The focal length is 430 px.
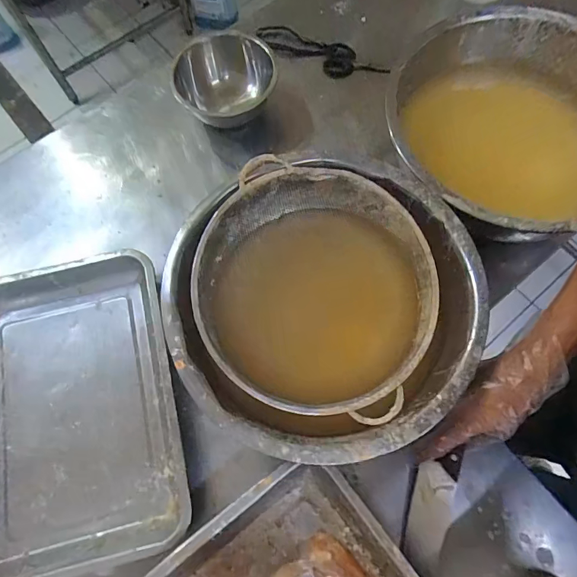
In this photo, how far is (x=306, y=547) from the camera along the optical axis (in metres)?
0.53

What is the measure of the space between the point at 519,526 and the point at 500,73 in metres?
0.69

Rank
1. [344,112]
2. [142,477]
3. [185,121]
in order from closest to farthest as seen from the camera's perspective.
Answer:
[142,477] → [185,121] → [344,112]

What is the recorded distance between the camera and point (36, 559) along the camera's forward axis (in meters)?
0.54

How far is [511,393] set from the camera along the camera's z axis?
1.550ft

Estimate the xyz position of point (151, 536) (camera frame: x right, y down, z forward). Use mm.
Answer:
(-174, 315, 545)

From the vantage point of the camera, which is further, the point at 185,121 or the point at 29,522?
the point at 185,121

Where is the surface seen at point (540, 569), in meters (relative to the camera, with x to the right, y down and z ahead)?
(0.308, 0.343, 0.522)

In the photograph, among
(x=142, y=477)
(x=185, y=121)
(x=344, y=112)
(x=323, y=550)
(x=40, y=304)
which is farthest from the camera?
(x=344, y=112)

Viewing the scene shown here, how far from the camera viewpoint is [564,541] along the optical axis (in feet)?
1.74

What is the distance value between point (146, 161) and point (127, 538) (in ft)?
1.98

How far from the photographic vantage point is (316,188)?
58.3 centimetres

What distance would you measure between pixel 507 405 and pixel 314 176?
1.199 ft

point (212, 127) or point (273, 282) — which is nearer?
point (273, 282)

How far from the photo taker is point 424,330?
1.778 feet

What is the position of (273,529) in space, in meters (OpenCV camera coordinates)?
(-0.019, 0.304, 0.542)

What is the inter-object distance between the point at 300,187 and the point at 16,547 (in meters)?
0.59

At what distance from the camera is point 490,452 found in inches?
22.74

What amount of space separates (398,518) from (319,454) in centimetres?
18.0

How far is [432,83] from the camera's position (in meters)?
0.71

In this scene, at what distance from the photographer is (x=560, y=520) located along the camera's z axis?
543 mm

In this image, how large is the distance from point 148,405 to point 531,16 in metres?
0.82

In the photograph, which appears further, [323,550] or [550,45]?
[550,45]
